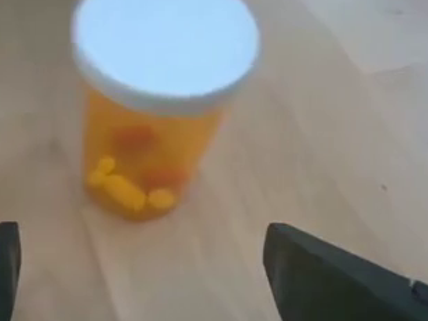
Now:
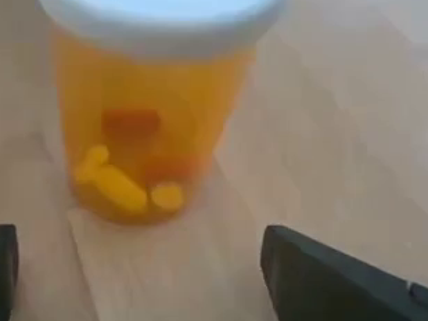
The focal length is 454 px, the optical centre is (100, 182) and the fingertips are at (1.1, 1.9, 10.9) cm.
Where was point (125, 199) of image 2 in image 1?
[128, 200]
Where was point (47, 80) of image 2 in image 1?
[68, 105]
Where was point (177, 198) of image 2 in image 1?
[169, 200]
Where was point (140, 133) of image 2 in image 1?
[141, 148]
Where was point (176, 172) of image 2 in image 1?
[169, 180]
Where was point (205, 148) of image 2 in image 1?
[191, 164]
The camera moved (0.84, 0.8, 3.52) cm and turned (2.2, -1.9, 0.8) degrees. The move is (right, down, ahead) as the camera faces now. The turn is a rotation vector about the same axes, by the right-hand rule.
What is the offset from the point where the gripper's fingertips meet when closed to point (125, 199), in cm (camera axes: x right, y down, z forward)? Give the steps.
Same point in image 1: (128, 200)
Lens distortion: small
With the camera's turn undone = (128, 200) rotated by (-2.2, 1.9, -0.8) degrees = (144, 217)
Disparity in x = 144 - 125 = 19 px
Pixels from centre = 144 - 100 = 44 px
Depth = (focal length * move right - pixels from centre * move ahead) / disparity = (454 * 0.84 - 44 * 3.52) / 19 = (381.36 - 154.88) / 19 = 226.48 / 19 = 11.9 cm
Right of the camera = (x - centre x) * depth / focal length = (125 - 100) * 11.9 / 454 = 0.7 cm
Down from the camera = (y - centre y) * depth / focal length = (199 - 182) * 11.9 / 454 = 0.4 cm
From the fingertips = (right, down, depth) - fingertips = (0.7, 0.4, 11.9) - (1.1, 1.9, 10.9) = (-0.4, -1.5, 1.0) cm
Between the fingers? maybe
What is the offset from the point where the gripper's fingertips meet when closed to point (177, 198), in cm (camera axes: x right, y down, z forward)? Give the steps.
Same point in image 1: (169, 200)
Lens distortion: small
With the camera's turn undone = (169, 200) rotated by (-2.2, 1.9, -0.8) degrees = (185, 217)
Disparity in y = 217 - 198 = 19 px
Pixels from centre = 217 - 182 = 35 px
Depth = (focal length * move down - pixels from centre * move ahead) / disparity = (454 * 0.8 - 35 * 3.52) / 19 = (363.2 - 123.2) / 19 = 240 / 19 = 12.6 cm
Right of the camera = (x - centre x) * depth / focal length = (177 - 100) * 12.6 / 454 = 2.1 cm
Down from the camera = (y - centre y) * depth / focal length = (198 - 182) * 12.6 / 454 = 0.4 cm
From the fingertips = (right, down, depth) - fingertips = (2.1, 0.4, 12.6) - (1.1, 1.9, 10.9) = (1.0, -1.5, 1.7) cm
Between the fingers? no
